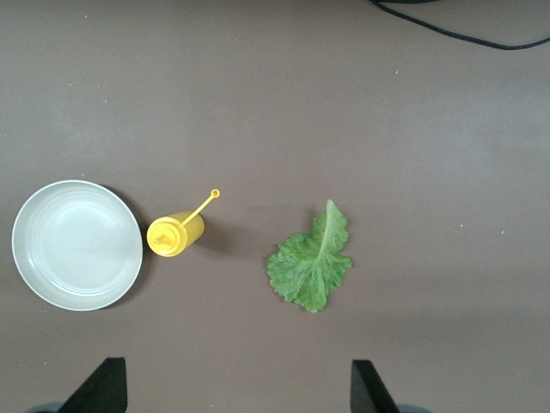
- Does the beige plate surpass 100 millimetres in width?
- Yes
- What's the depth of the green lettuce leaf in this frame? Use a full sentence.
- From the lens, the green lettuce leaf is about 573 millimetres away.
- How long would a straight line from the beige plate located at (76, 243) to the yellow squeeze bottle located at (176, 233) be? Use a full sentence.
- The distance separating the beige plate and the yellow squeeze bottle is roughly 243 millimetres.
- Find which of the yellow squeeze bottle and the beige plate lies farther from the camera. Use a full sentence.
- When the yellow squeeze bottle and the beige plate are compared by camera distance, the farther is the beige plate.
